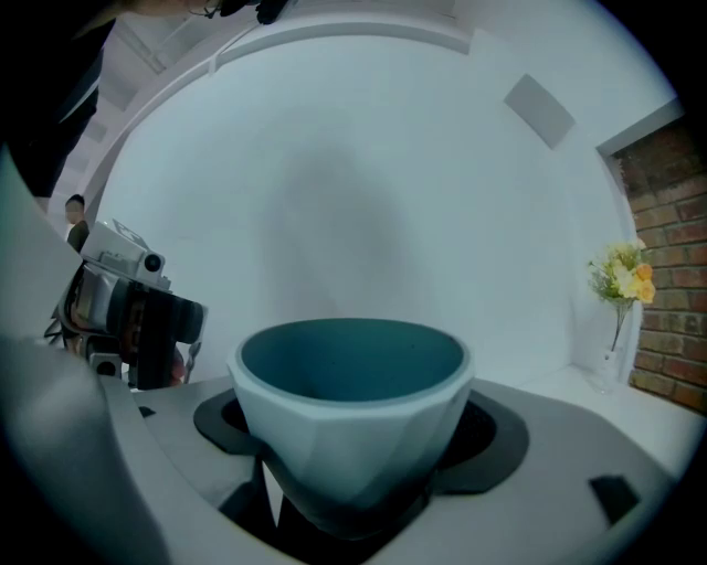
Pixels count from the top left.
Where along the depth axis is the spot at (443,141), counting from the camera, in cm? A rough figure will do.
25cm
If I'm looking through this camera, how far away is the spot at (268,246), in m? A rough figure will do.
0.26m
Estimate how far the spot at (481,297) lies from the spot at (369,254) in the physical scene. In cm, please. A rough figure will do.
21cm
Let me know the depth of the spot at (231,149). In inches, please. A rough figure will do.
10in
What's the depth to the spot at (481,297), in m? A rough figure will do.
0.25m
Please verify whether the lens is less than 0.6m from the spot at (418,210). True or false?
true
